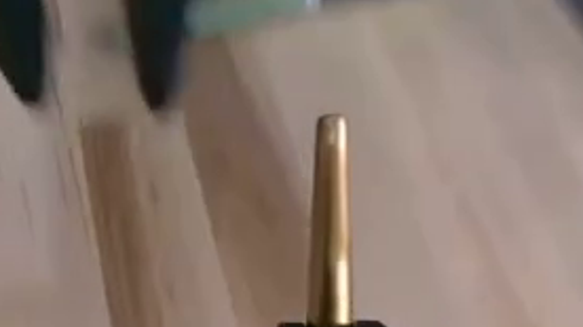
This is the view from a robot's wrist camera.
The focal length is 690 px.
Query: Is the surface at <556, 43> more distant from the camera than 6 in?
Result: Yes
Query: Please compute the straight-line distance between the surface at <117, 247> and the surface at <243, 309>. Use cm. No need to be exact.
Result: Estimated: 5 cm.
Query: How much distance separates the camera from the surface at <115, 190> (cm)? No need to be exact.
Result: Looks like 27 cm.
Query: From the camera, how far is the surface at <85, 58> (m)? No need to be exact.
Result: It's roughly 0.31 m from the lens.
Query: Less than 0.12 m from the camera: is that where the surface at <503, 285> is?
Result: No
